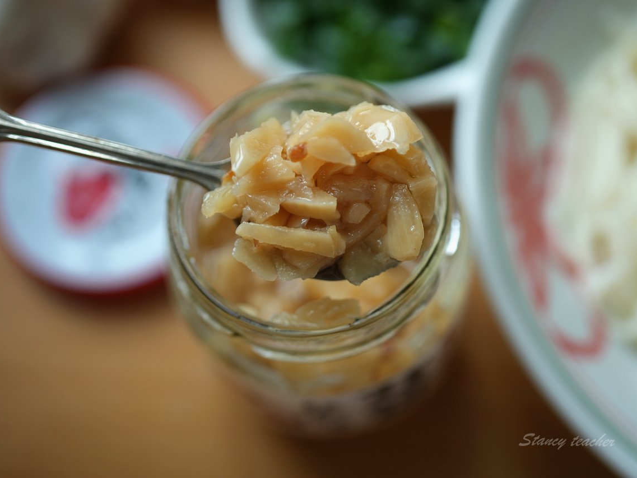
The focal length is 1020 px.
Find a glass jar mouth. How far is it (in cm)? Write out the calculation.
Position in the image: (236, 107)
Opposite edges: (172, 254), (445, 163)
Apparent size = √((445 - 172)² + (254 - 163)²) = 288 px
True size ≈ 6.4 cm
Distance = focal length × true size / apparent size = 1020 × 6.4 / 288 = 22.7 cm
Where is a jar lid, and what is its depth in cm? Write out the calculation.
Position in the image: (92, 193)
Opposite edges: (54, 283), (139, 70)
Apparent size = √((139 - 54)² + (283 - 70)²) = 229 px
True size ≈ 7.1 cm
Distance = focal length × true size / apparent size = 1020 × 7.1 / 229 = 31.6 cm
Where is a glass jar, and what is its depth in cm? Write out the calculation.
Position in the image: (329, 356)
Opposite edges: (217, 109), (389, 419)
Apparent size = √((389 - 217)² + (419 - 109)²) = 355 px
True size ≈ 8.3 cm
Distance = focal length × true size / apparent size = 1020 × 8.3 / 355 = 23.8 cm
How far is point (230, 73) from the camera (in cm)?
32.9
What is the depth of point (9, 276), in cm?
30.7
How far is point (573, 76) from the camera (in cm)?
29.0
